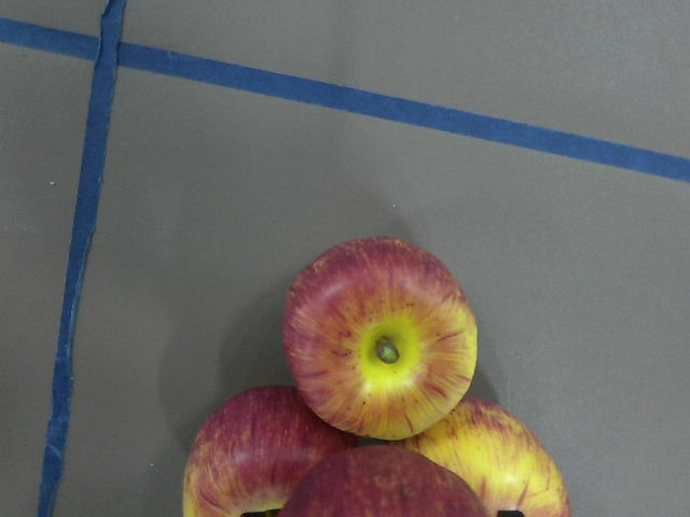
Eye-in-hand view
Input: Estimate how far from the lens the apple @ 380,325 is.
Output: around 6.4in
Input: open gripper how much for the apple @ 380,325?
Output: around 2.5in
